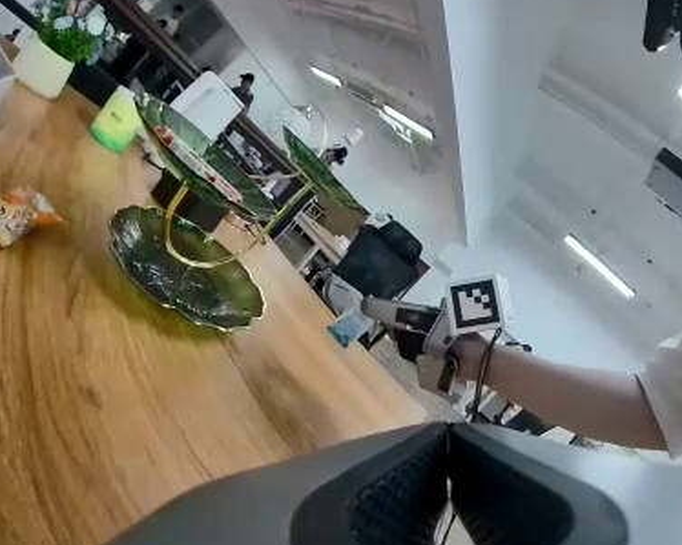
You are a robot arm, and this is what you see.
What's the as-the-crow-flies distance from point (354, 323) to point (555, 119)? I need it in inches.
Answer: roughly 138.0 in
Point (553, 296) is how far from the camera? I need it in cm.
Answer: roughly 368.6 cm
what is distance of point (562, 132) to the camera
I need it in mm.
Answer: roughly 2307 mm
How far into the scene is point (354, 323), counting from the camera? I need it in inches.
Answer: roughly 15.4 in
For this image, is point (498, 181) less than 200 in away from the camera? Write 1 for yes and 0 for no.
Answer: 1
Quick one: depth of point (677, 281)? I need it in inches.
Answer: roughly 71.8 in
